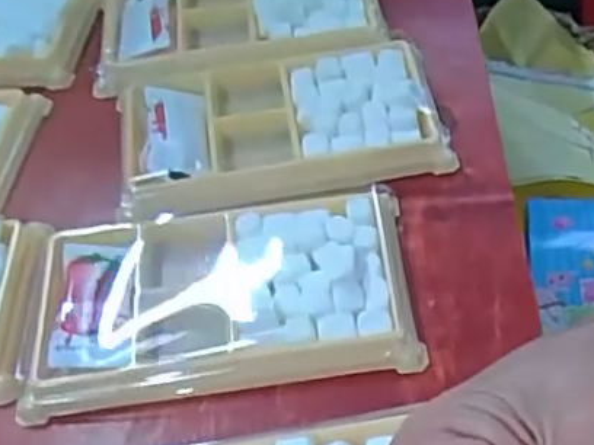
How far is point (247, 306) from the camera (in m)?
0.30
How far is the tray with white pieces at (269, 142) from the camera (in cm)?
36.7
